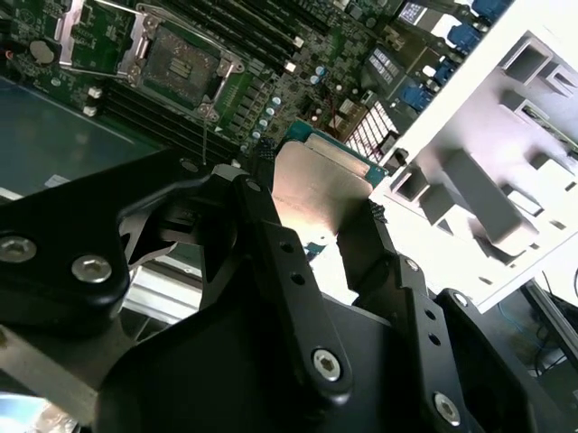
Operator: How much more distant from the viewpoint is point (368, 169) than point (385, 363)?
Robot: The additional distance from the camera to point (368, 169), beyond point (385, 363), is 0.064 m.
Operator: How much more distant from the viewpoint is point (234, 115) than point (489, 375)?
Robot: The additional distance from the camera to point (234, 115), beyond point (489, 375), is 0.266 m.
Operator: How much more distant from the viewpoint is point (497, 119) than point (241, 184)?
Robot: The additional distance from the camera to point (497, 119), beyond point (241, 184), is 0.265 m.
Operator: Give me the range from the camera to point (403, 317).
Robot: From where the picture was taken, point (403, 317) is about 0.092 m away.
